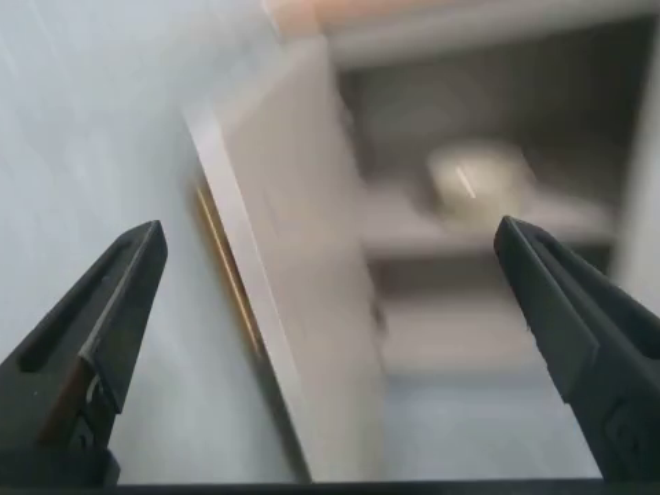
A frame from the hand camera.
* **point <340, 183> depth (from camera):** 61.3 centimeters
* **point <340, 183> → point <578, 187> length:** 39.8 centimeters
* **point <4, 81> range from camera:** 18.9 centimeters
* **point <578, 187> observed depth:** 73.8 centimeters
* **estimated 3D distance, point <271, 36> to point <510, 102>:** 37.7 centimeters
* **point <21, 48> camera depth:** 19.8 centimeters
